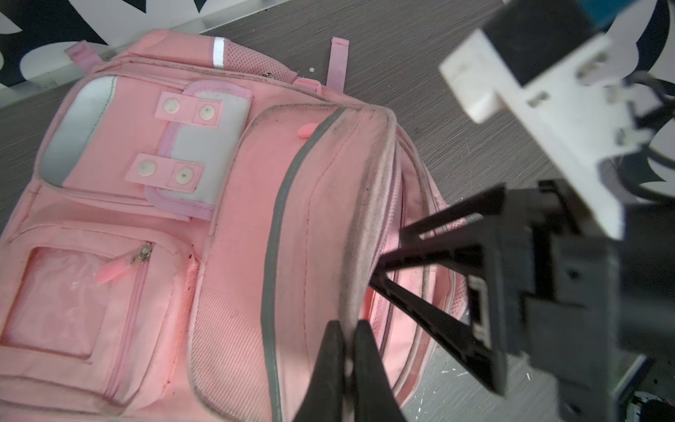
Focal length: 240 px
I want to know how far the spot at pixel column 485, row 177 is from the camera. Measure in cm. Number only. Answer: 36.9
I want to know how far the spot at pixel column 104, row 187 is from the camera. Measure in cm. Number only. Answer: 22.2
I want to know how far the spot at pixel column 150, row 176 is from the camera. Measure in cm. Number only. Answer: 22.8
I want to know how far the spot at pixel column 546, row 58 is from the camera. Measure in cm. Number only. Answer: 8.2
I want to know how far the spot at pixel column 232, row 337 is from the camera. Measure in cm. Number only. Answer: 16.7
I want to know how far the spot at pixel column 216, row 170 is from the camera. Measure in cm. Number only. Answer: 23.2
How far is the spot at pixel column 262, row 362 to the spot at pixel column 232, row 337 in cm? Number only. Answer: 2.9
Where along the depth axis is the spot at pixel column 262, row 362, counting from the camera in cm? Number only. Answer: 15.6
